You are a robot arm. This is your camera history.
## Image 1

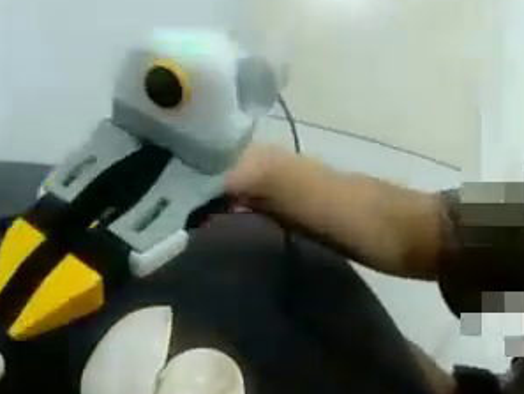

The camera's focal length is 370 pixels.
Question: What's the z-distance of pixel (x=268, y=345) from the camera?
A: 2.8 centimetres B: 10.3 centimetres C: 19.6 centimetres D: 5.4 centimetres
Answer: C: 19.6 centimetres

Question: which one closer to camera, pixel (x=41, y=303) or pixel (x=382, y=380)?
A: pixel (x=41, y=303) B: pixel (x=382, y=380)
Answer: A: pixel (x=41, y=303)

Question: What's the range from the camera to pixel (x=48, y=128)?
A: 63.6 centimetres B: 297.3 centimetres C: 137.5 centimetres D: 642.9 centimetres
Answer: A: 63.6 centimetres

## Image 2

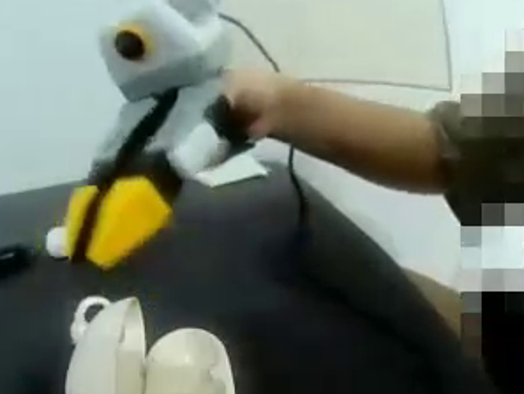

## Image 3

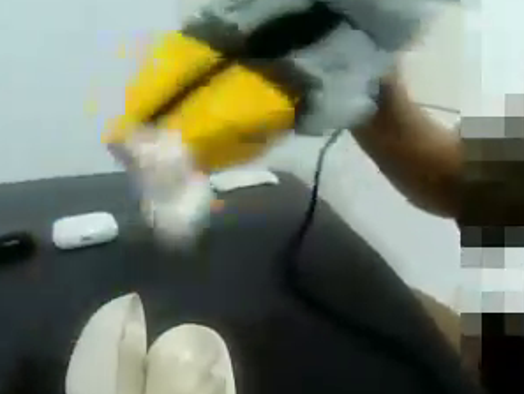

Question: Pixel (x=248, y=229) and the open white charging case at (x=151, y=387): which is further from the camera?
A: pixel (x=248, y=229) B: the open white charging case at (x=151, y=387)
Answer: A: pixel (x=248, y=229)

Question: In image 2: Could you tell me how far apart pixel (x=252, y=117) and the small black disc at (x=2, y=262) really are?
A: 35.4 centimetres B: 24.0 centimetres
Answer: B: 24.0 centimetres

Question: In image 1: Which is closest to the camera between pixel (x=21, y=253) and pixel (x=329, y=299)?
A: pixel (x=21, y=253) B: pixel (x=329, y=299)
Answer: A: pixel (x=21, y=253)

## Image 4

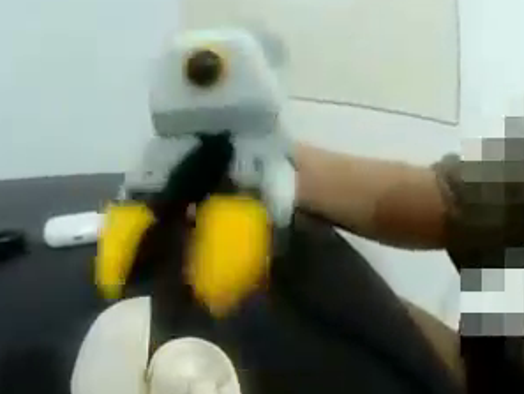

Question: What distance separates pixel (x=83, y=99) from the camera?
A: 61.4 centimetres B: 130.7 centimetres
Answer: A: 61.4 centimetres

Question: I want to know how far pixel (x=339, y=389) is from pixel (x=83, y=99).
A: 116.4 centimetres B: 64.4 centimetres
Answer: B: 64.4 centimetres

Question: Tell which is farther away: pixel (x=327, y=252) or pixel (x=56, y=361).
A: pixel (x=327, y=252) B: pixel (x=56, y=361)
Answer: A: pixel (x=327, y=252)

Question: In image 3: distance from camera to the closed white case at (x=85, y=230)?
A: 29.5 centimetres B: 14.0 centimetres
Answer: A: 29.5 centimetres

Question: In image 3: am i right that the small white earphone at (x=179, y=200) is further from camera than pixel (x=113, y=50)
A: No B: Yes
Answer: A: No

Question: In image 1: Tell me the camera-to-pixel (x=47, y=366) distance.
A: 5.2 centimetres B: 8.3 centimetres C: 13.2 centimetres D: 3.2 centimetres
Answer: C: 13.2 centimetres

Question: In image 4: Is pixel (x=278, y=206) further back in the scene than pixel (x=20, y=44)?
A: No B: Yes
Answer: A: No

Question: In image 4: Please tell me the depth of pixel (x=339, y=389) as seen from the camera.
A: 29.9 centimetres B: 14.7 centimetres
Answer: B: 14.7 centimetres

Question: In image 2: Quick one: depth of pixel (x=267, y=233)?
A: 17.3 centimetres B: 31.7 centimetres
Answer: B: 31.7 centimetres

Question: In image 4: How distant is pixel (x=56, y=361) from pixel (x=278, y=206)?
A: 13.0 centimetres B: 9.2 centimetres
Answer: A: 13.0 centimetres

